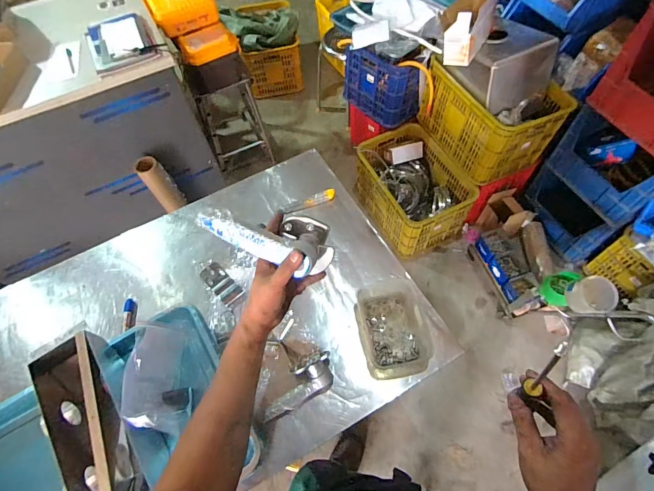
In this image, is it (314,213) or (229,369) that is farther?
(314,213)

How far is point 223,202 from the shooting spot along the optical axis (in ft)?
3.54

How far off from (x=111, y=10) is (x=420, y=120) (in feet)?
4.48

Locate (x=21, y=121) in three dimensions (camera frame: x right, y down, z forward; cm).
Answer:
(-102.5, -41.5, 125.3)

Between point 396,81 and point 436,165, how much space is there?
45.1 cm

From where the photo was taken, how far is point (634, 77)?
3.875ft

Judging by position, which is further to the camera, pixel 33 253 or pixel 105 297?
pixel 33 253

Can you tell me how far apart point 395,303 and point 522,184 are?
4.030 ft

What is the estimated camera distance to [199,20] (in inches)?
57.74

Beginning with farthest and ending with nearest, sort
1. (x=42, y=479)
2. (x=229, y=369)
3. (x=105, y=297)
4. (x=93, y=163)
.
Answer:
(x=93, y=163), (x=105, y=297), (x=42, y=479), (x=229, y=369)

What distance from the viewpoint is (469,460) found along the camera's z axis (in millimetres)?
1400

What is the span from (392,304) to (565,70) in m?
1.21

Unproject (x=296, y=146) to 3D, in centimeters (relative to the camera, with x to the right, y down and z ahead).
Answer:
(-17.4, -57.8, 215.3)

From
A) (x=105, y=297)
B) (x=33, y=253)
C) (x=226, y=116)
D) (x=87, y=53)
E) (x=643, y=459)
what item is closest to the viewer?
(x=105, y=297)

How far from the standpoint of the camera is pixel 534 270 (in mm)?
1679

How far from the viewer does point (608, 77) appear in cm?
126.3

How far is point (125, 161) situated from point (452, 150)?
1.39 meters

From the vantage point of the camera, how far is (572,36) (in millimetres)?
1366

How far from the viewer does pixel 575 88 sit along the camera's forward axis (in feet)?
4.61

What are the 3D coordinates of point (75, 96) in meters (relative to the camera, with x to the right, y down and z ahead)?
(-0.851, -0.506, 1.266)

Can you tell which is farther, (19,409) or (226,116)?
(226,116)

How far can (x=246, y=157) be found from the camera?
201.2 cm

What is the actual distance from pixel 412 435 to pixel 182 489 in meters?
1.21
